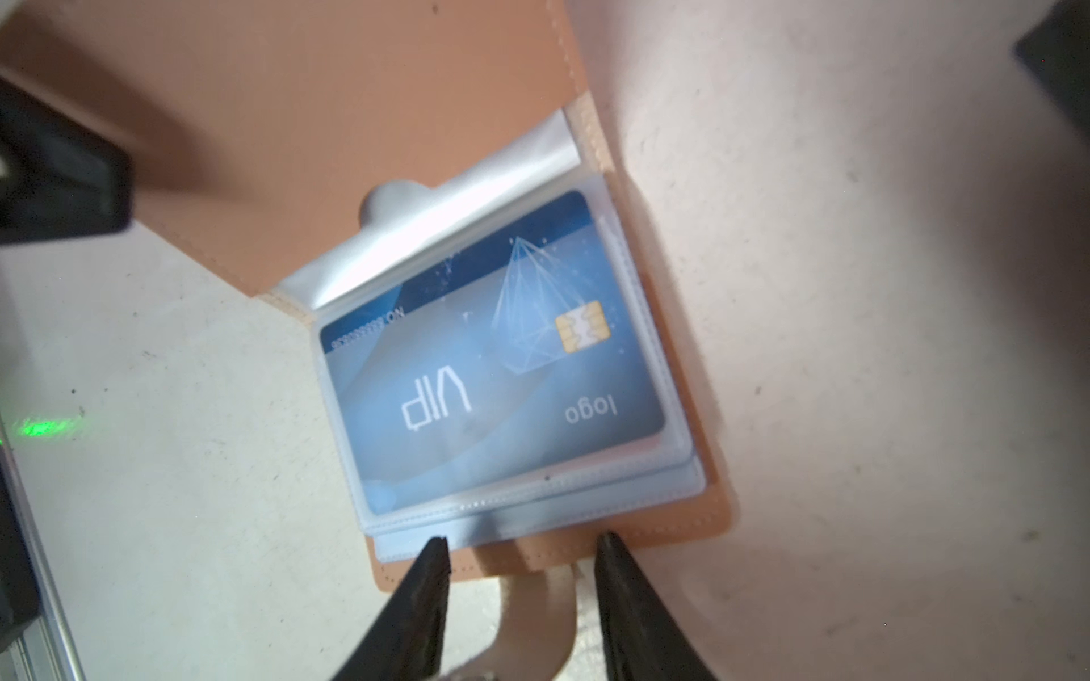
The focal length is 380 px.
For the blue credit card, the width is 0.05 m.
